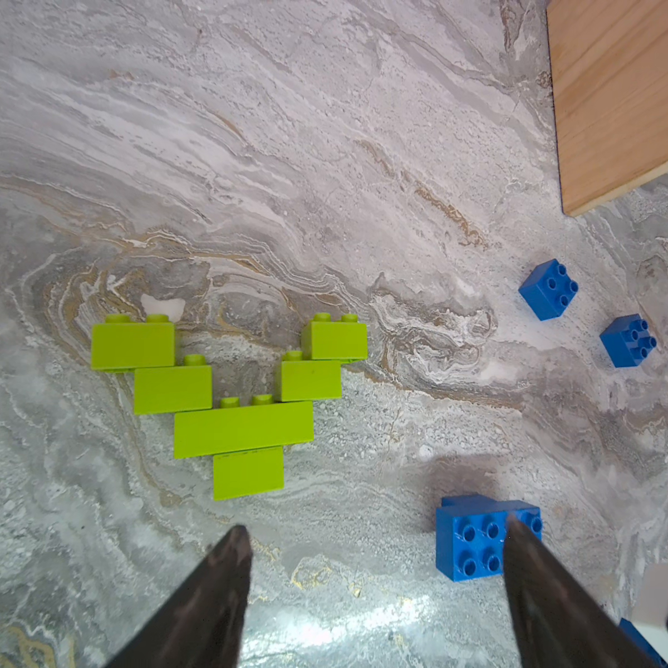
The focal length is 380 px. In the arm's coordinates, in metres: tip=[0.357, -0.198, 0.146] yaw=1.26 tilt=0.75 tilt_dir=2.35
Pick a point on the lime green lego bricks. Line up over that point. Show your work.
Lime green lego bricks: pixel (242, 428)
Spot straight below the gripper: (286, 461)
Error right in the picture ~ -0.028 m
Error up in the picture ~ 0.021 m
Picture right, in the arm's axes = (cos(yaw), sin(yaw)) = (cos(1.26), sin(1.26)) = (0.306, 0.952)
Picture up, in the arm's axes = (-sin(yaw), cos(yaw)) = (-0.952, 0.306)
Move = error right * picture right + error up * picture up = -0.028 * (0.306, 0.952) + 0.021 * (-0.952, 0.306) = (-0.029, -0.020) m
Goal = tip + move = (0.357, -0.198) + (-0.029, -0.020) = (0.328, -0.218) m
Distance to move = sqrt((-0.029)**2 + (-0.020)**2) = 0.035 m
Lined up before moving (within 0.02 m)? 0.035 >= 0.02, so no
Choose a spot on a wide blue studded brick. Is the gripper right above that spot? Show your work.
Wide blue studded brick: pixel (471, 540)
Spot straight below the gripper: (286, 461)
Error right in the picture ~ 0.094 m
Error up in the picture ~ -0.038 m
Picture right, in the arm's axes = (cos(yaw), sin(yaw)) = (cos(1.26), sin(1.26)) = (0.306, 0.952)
Picture up, in the arm's axes = (-sin(yaw), cos(yaw)) = (-0.952, 0.306)
Move = error right * picture right + error up * picture up = 0.094 * (0.306, 0.952) + (-0.038) * (-0.952, 0.306) = (0.065, 0.078) m
Goal = tip + move = (0.357, -0.198) + (0.065, 0.078) = (0.422, -0.120) m
Distance to move = sqrt(0.065**2 + 0.078**2) = 0.102 m
Lined up (within 0.02 m)? 0.102 >= 0.02, so no
